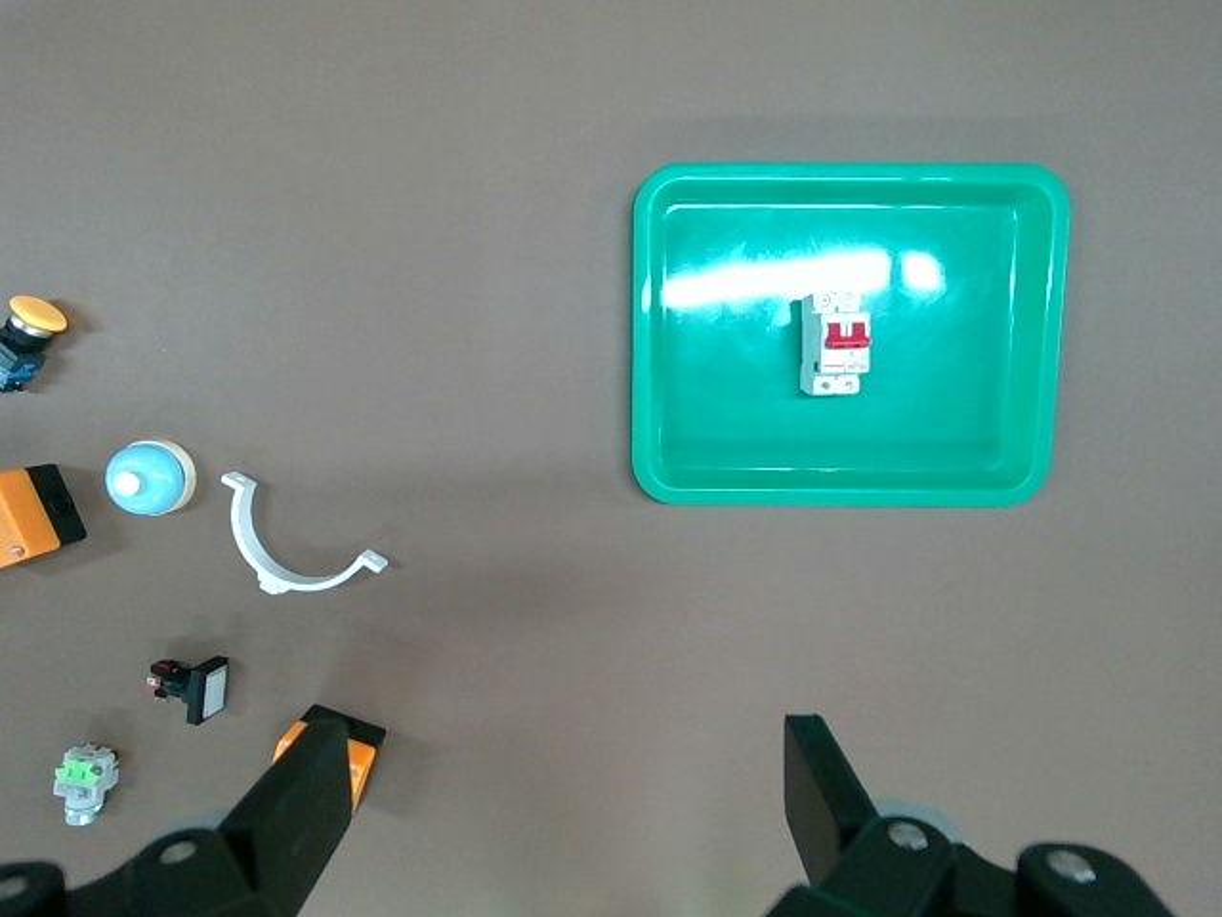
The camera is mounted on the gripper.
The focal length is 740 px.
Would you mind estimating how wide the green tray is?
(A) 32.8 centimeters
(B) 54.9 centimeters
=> (A) 32.8 centimeters
